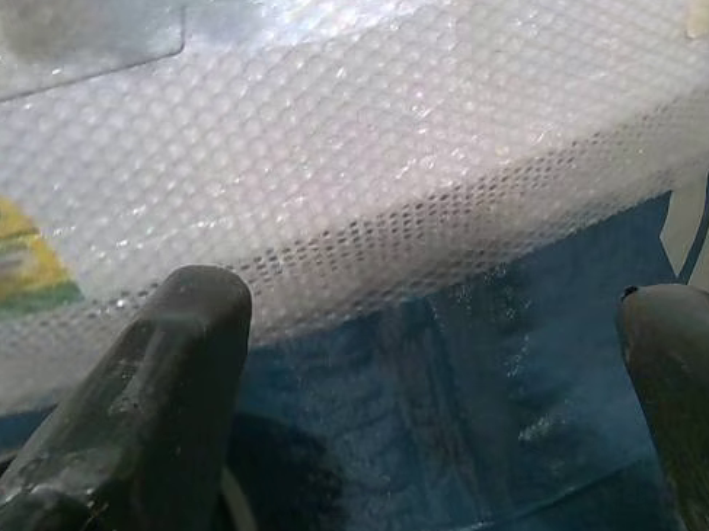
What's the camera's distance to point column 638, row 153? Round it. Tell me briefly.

Point column 638, row 153 is at a depth of 35 centimetres.

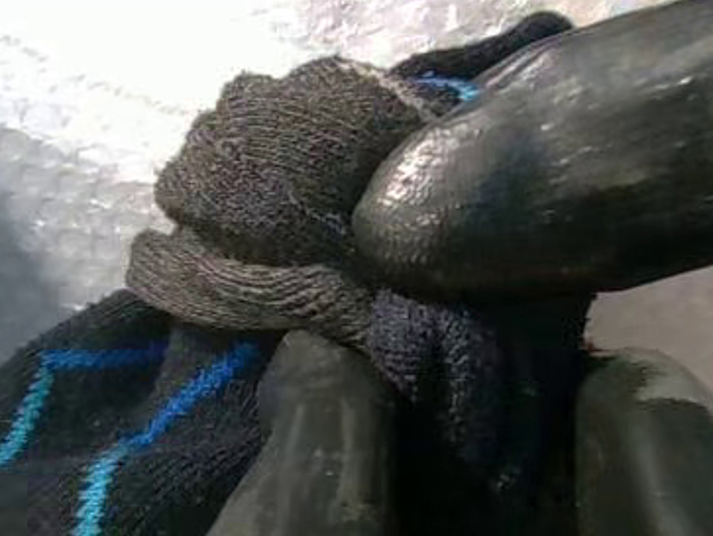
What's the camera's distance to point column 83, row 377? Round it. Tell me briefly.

Point column 83, row 377 is at a depth of 11 centimetres.

